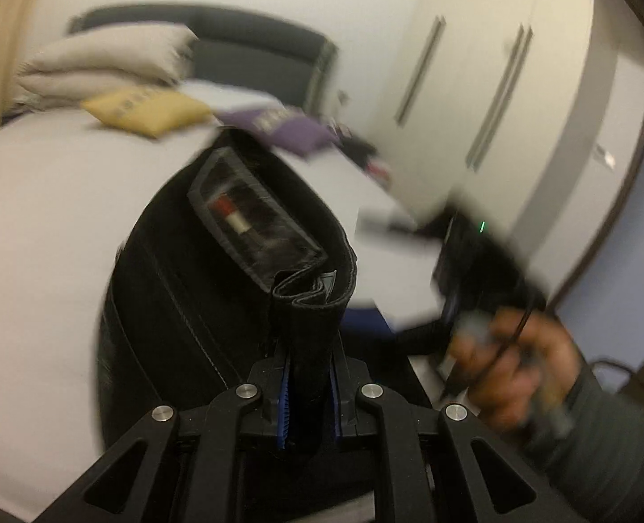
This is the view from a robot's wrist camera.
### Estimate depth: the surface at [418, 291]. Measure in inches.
20.2 in.

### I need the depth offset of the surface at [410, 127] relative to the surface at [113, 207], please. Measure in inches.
64.7 in.

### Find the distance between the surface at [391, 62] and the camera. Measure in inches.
84.7 in.

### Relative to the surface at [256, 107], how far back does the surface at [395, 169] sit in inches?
46.5 in.

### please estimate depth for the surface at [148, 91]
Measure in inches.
31.6 in.

